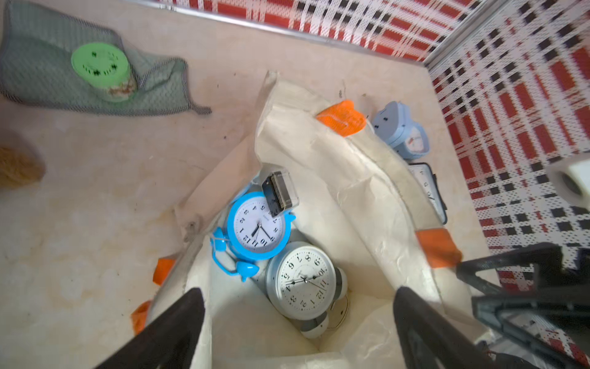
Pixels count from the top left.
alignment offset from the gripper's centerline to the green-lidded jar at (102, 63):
Left 30.1 cm; up 9.7 cm.
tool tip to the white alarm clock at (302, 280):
25.9 cm.
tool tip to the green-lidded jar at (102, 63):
43.5 cm.
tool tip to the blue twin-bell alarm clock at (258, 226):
26.0 cm.
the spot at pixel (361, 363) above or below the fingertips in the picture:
Below.
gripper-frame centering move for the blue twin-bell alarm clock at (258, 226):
Left 6.6 cm; down 13.0 cm.
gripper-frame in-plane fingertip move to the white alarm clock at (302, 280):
Right 0.8 cm; down 19.6 cm.
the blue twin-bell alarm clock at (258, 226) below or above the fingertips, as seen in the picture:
Above.
